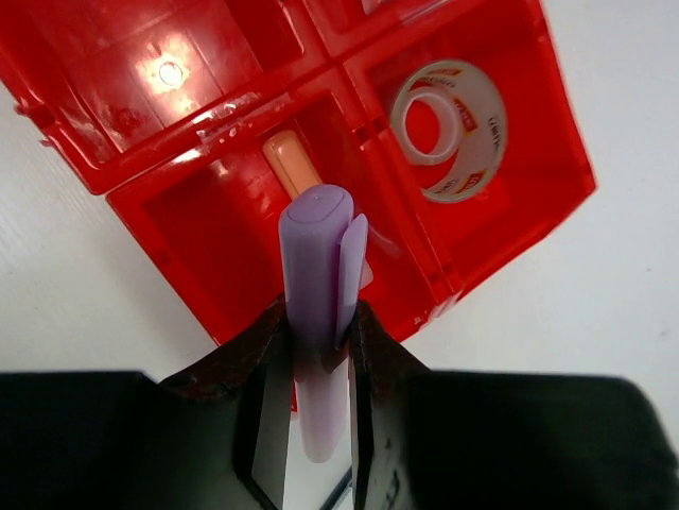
Looking at this photo, what's the depth of the surface at 458,380? A rough figure will do. Tell me briefly.
Answer:
Maybe 34 mm.
Compare the surface at 158,372 with the surface at 469,220: which one is closer to the camera? Tell me briefly.
Answer:
the surface at 158,372
Quick one: depth of the surface at 156,455? A rough figure will do. Answer in a sentence.
Answer:
That's 31 mm.
What's the spatial distance between the surface at 156,455 and the surface at 458,380? A rough figure will do. Answer in a sentence.
Answer:
That's roughly 24 mm.
Work out whether the surface at 97,154 or the surface at 573,138 is the more distant one. Tell me briefly.
Answer:
The surface at 573,138, I'd say.
I want to know how far the surface at 507,220 is from the camera. A rough figure will do. Tell me briefly.
Answer:
Looks like 318 mm.
